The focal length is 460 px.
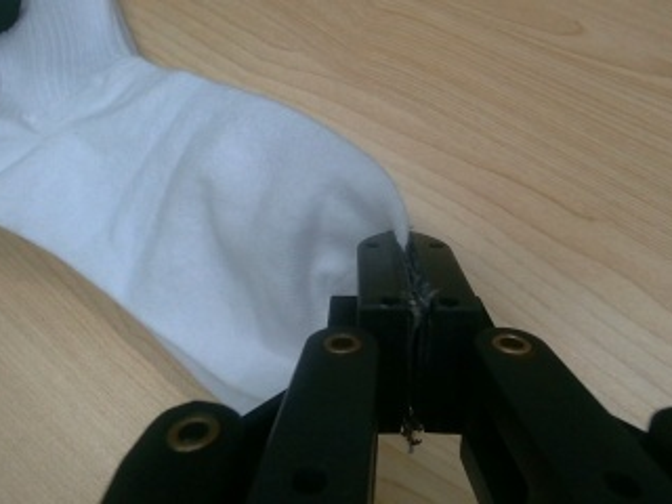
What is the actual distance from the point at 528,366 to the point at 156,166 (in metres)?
0.169

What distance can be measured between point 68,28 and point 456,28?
0.625 ft

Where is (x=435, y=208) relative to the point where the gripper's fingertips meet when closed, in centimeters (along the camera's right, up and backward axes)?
(2.8, 2.4, -7.3)

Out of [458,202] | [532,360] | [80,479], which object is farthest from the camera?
[458,202]

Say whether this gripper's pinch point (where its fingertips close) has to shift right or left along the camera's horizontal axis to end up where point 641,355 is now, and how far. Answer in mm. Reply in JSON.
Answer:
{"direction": "right", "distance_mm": 96}

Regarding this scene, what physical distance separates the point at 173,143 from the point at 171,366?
90mm

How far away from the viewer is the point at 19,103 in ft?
0.697

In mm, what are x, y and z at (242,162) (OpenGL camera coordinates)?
(-35, 34, -173)

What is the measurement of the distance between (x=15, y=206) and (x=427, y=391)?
7.21 inches

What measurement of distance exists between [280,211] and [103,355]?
0.275 feet

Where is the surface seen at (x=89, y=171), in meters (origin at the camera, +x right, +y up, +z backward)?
(-0.103, 0.034, -0.194)

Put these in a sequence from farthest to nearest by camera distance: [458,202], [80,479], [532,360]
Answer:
[458,202] > [80,479] > [532,360]

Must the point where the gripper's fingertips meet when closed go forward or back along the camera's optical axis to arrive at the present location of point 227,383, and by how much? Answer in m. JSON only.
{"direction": "forward", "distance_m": 0.044}

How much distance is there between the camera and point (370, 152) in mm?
198

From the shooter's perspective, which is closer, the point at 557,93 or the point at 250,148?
the point at 250,148

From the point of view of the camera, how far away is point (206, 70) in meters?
0.221

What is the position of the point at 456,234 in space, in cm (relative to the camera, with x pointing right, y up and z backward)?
(4.8, 0.7, -18.0)

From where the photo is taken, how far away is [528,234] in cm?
17.8

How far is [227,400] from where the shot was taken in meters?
0.156

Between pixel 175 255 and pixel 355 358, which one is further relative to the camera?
pixel 175 255

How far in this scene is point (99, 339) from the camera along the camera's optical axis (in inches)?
6.77

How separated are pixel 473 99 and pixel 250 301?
134mm

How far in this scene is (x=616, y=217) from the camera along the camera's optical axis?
179mm

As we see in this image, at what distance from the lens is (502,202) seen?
185 mm

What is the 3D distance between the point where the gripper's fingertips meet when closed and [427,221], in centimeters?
7.7

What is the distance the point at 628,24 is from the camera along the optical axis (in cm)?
22.0
